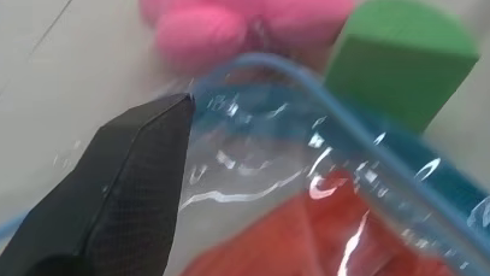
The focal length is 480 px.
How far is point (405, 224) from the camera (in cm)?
15.7
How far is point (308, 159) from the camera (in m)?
0.181
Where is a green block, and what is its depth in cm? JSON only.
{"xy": [402, 57], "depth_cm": 16.3}
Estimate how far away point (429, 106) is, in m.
0.177
